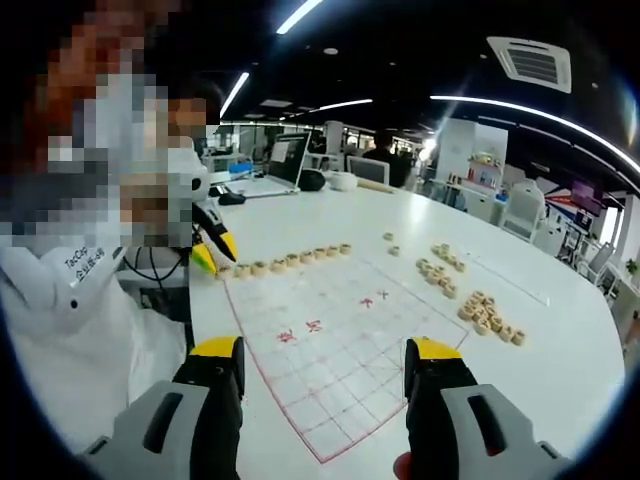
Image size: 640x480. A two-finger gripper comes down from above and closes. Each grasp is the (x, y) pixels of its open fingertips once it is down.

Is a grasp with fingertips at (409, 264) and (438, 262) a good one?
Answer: No

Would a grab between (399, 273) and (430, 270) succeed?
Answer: No

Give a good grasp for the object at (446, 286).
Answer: [[421, 280], [453, 276]]

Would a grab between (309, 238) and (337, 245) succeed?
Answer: No

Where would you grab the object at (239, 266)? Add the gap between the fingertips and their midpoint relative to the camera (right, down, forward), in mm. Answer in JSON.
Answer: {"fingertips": [[282, 255], [296, 271]], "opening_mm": 57, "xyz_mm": [-62, 38, 361]}

